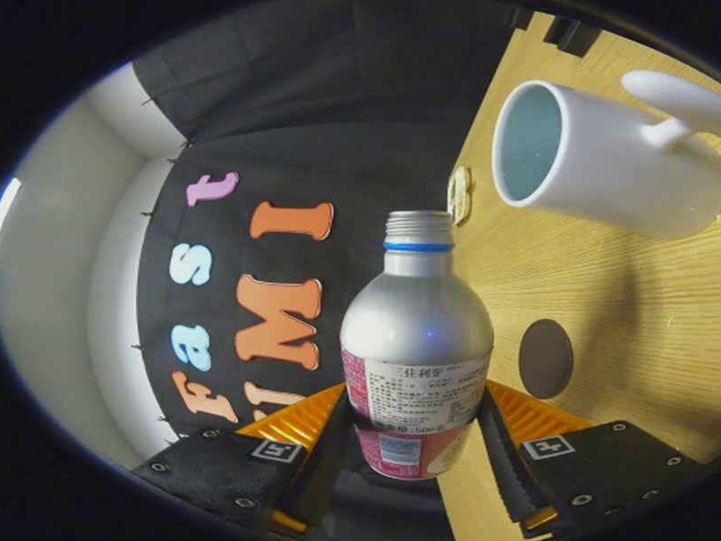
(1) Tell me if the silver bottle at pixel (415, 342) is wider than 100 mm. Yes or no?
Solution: no
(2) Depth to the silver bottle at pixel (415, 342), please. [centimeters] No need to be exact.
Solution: 10 cm
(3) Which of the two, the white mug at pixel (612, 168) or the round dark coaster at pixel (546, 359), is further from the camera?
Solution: the round dark coaster
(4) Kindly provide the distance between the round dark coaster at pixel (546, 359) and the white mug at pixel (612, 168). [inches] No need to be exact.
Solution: 8 in
